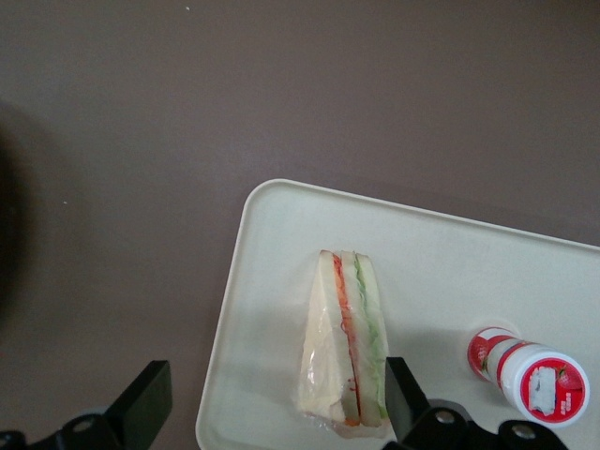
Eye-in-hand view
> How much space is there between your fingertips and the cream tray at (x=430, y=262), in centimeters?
21.9 cm.
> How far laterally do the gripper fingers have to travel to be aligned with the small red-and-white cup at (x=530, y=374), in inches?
Right by 6.8 in.
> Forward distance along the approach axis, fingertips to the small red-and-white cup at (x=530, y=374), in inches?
3.2 in.
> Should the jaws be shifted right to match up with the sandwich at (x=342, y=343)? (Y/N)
Y.
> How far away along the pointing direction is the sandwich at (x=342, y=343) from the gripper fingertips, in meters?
0.090 m.
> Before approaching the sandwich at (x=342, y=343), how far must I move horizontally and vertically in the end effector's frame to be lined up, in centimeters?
Right by 4.1 cm, down by 4.4 cm.
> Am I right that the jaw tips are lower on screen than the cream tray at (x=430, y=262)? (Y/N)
Y.
